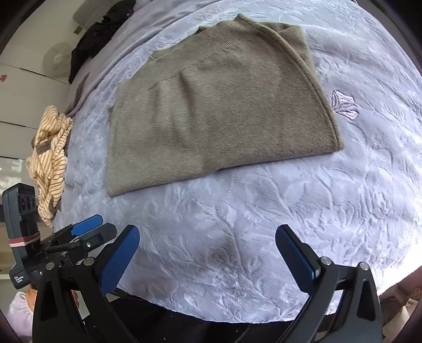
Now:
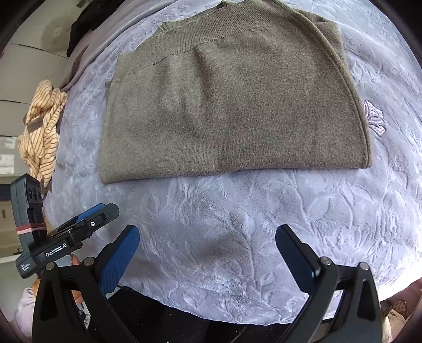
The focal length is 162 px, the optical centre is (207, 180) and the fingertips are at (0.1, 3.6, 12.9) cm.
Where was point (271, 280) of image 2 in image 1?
[258, 265]
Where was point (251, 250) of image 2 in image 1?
[235, 236]
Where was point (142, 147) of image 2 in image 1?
[142, 161]
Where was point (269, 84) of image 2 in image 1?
[240, 95]
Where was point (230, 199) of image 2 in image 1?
[214, 194]
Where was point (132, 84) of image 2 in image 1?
[131, 108]
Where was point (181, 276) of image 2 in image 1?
[179, 271]
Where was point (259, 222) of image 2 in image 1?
[241, 211]
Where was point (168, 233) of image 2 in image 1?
[165, 232]
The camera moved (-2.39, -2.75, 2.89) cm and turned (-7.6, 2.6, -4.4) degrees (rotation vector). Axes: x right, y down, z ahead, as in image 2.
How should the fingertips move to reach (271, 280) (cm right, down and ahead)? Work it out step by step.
Match in image 1: (258, 265)
Lens distortion: too large to triangulate
Estimated depth ≈ 13.0 cm
Right of the camera ≈ 6.4 cm
Down from the camera ≈ 10.0 cm
Offset = (right, down, depth) - fingertips = (6.4, 10.0, 13.0) - (0.1, 3.6, 12.9) = (6.3, 6.4, 0.1) cm
Is that point where the fingertips would close? no
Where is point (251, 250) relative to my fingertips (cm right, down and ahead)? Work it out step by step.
Match in image 1: (235, 236)
Lens distortion: too large to triangulate
Estimated depth ≈ 13.9 cm
Right of the camera ≈ 4.2 cm
Down from the camera ≈ 6.6 cm
Offset = (right, down, depth) - fingertips = (4.2, 6.6, 13.9) - (0.1, 3.6, 12.9) = (4.1, 3.0, 1.0) cm
Is that point where the fingertips would close? no
